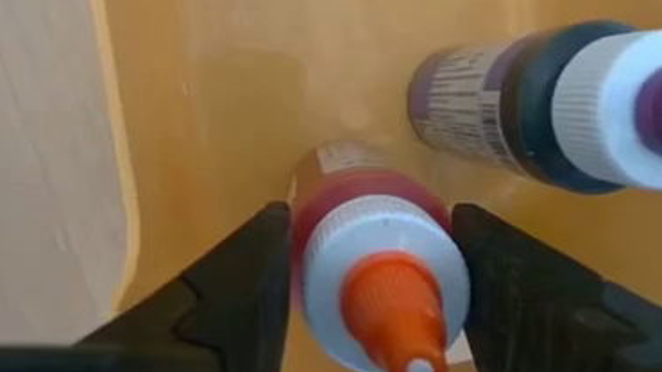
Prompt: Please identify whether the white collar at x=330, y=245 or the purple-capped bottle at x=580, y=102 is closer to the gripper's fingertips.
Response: the white collar

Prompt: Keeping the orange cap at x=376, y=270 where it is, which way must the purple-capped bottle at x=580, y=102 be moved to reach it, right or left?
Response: left

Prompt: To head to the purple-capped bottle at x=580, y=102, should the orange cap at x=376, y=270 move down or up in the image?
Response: up

